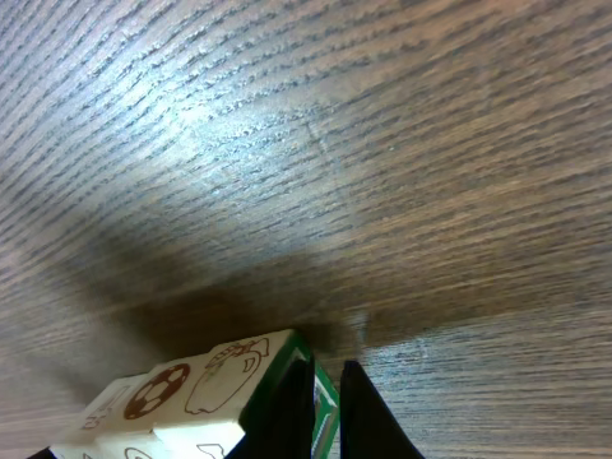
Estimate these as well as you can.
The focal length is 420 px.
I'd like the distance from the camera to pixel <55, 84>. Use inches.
3.9 in
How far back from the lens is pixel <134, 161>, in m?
0.102 m
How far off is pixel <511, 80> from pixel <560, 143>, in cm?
1.3 cm
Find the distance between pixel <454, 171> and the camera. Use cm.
7.3 cm
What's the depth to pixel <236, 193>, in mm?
94 mm
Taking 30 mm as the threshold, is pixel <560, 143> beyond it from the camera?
yes
